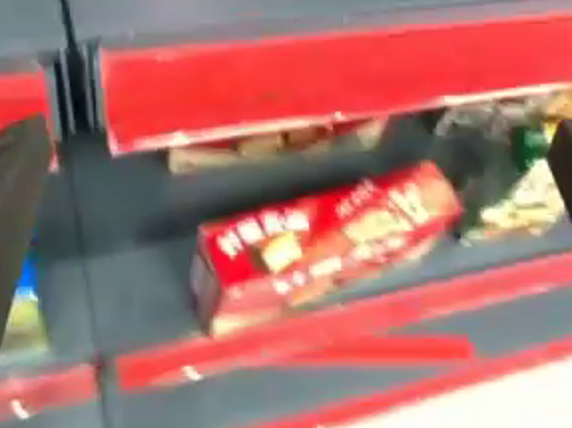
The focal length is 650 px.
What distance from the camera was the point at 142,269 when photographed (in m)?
0.614

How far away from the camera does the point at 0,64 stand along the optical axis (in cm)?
23.9

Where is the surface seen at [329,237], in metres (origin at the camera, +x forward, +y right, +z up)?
(0.563, 0.035, -0.019)

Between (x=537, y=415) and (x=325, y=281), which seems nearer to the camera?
(x=325, y=281)

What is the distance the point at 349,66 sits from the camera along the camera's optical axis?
0.278 meters

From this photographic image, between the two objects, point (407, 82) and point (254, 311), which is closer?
point (407, 82)

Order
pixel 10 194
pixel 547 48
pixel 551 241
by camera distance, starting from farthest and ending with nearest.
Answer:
pixel 551 241 → pixel 547 48 → pixel 10 194

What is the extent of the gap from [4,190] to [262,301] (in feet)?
1.581

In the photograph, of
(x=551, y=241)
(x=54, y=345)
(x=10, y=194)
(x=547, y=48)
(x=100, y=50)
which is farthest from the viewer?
(x=551, y=241)

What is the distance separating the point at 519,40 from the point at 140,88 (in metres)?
0.177

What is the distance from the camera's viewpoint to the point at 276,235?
1.813ft

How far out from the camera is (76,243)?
0.611 meters

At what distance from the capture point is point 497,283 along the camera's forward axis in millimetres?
720

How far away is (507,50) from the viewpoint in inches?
11.92

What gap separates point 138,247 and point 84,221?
0.058 meters

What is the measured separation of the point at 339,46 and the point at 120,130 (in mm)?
97

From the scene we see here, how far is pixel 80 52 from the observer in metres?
0.241

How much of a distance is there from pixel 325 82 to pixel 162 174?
41.2 cm

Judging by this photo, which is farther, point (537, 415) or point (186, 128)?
point (537, 415)

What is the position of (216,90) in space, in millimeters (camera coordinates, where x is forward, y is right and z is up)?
(262, -29, 51)

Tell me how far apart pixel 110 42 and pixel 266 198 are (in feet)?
1.439

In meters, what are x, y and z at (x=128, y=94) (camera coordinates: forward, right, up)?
(0.249, -0.062, 0.047)

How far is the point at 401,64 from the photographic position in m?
0.286
